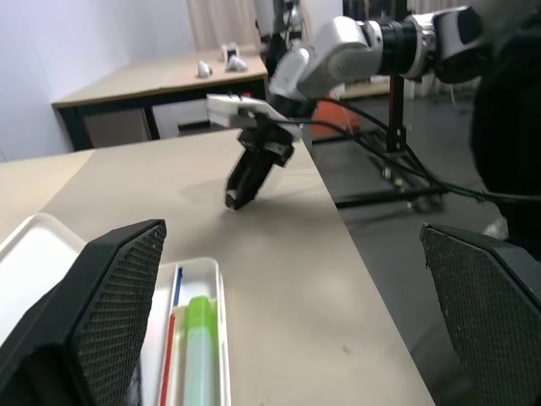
Guess how far the pencil case at pixel (18, 268) is from the lens.
a: 27.2 cm
b: 15.4 cm
a
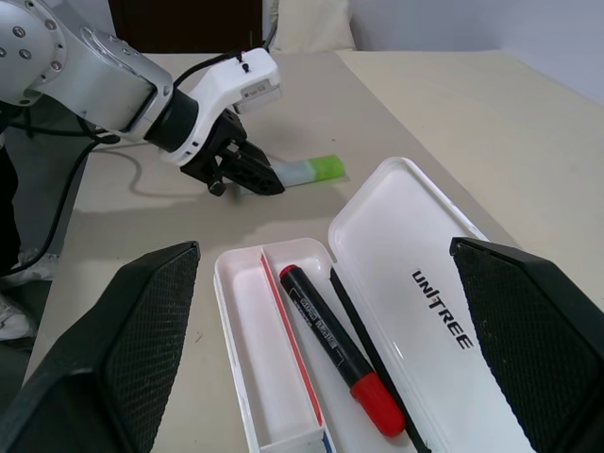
Guess how far the red marker at pixel (340, 350) is from the lens.
a: 32.4 cm
b: 45.9 cm
c: 22.8 cm
c
